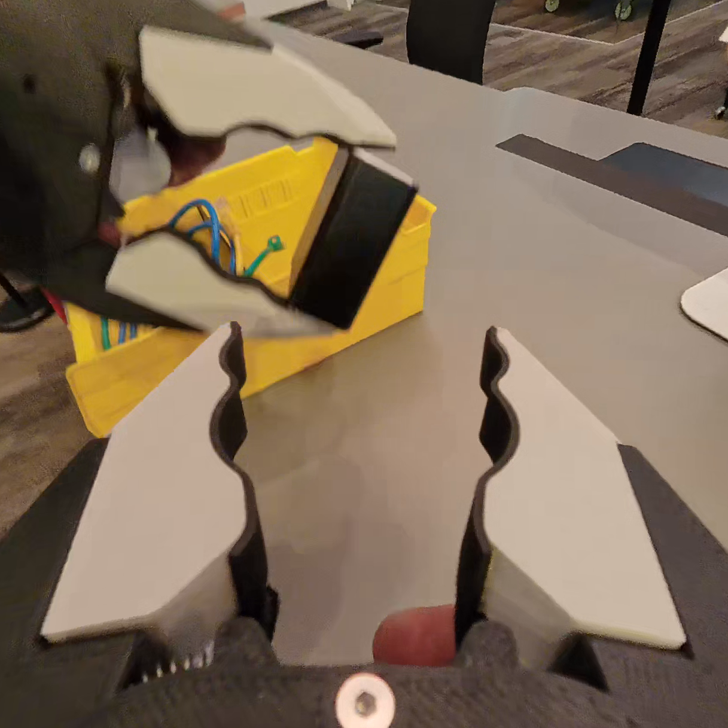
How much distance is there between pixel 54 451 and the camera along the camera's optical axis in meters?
1.33

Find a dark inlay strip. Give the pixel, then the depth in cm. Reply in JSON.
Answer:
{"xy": [691, 187], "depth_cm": 52.6}

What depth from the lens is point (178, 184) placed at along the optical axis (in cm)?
20.7

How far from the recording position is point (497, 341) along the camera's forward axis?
12.3 centimetres

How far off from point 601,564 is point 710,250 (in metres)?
0.49

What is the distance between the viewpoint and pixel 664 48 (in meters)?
2.75

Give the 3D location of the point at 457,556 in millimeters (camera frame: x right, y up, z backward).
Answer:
(56, -116, -285)

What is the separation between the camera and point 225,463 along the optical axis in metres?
0.08

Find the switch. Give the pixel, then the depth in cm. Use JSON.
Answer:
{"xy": [352, 237], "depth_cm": 17.9}

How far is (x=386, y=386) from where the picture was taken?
389 mm

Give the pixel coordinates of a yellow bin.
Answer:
[349, 337]

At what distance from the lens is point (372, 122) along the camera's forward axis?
0.18 meters

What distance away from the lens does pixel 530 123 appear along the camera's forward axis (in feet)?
2.30

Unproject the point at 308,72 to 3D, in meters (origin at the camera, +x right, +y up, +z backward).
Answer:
(-0.019, 0.099, -0.167)

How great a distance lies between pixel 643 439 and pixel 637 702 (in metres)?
0.31
